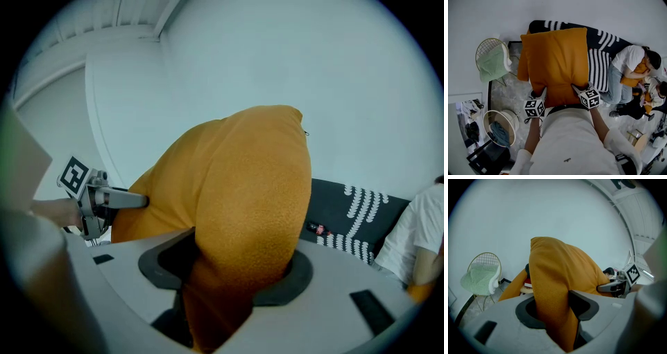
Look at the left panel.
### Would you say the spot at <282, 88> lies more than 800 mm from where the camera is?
no

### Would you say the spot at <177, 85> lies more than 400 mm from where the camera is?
yes

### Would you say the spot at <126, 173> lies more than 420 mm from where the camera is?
yes

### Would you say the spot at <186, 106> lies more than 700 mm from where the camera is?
yes

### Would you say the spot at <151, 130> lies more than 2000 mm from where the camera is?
no

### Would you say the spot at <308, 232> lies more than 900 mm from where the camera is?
no

